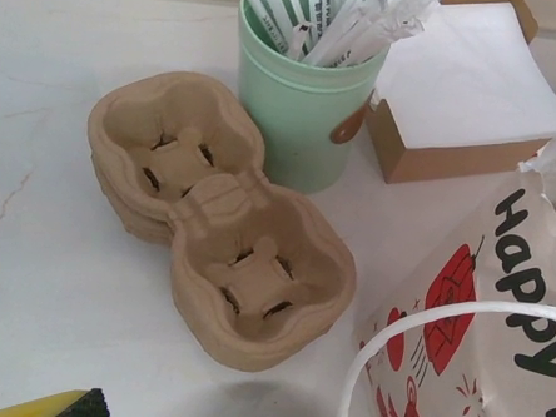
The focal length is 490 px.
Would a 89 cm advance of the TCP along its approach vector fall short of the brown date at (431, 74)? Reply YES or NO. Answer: not visible
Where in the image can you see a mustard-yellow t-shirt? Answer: not in the image
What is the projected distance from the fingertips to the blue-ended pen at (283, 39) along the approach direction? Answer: not in the image
